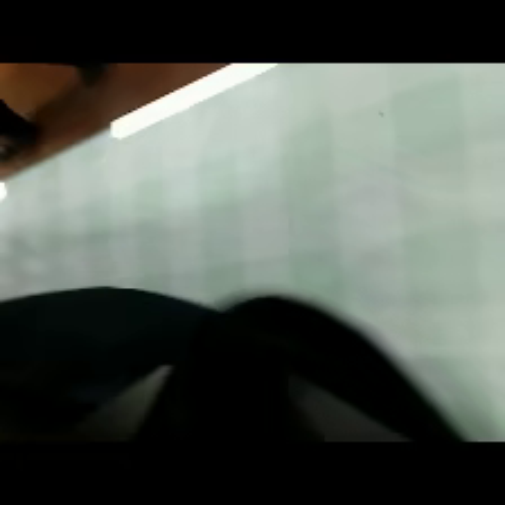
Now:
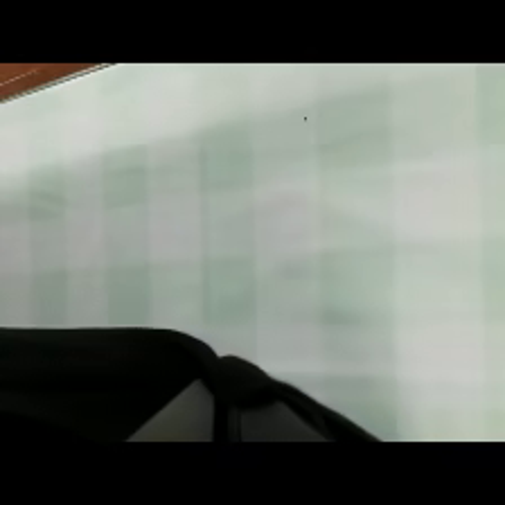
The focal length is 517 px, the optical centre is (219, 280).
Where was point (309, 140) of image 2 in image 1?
[386, 134]
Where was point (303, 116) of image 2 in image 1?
[378, 112]
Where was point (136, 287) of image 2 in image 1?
[226, 283]
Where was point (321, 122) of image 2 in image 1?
[397, 116]
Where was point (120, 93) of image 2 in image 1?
[212, 110]
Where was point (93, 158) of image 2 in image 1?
[188, 170]
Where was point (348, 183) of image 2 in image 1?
[425, 171]
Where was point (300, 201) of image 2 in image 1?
[379, 192]
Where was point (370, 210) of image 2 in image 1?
[448, 195]
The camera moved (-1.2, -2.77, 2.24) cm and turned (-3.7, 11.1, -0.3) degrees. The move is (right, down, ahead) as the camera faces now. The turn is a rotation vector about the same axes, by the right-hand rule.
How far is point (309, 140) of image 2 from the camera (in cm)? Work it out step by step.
In image 1: (386, 134)
Lens distortion: small
With the camera's turn undone = (386, 134) rotated by (3.7, -11.1, 0.3) degrees = (284, 105)
Disparity in y = 105 - 140 = -35 px
Pixels from centre = 105 - 280 = -175 px
Depth = (focal length * move down - pixels from centre * move ahead) / disparity = (517 * (-2.77) - (-175) * 2.24) / (-35) = (-1432.09 - (-392)) / (-35) = -1040.09 / (-35) = 29.7 cm
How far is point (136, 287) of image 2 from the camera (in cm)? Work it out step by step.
In image 1: (226, 283)
Lens distortion: small
With the camera's turn undone = (226, 283) rotated by (3.7, -11.1, 0.3) degrees = (125, 249)
Disparity in y = 249 - 287 = -38 px
Pixels from centre = 249 - 280 = -31 px
Depth = (focal length * move down - pixels from centre * move ahead) / disparity = (517 * (-2.77) - (-31) * 2.24) / (-38) = (-1432.09 - (-69.44)) / (-38) = -1362.65 / (-38) = 35.9 cm
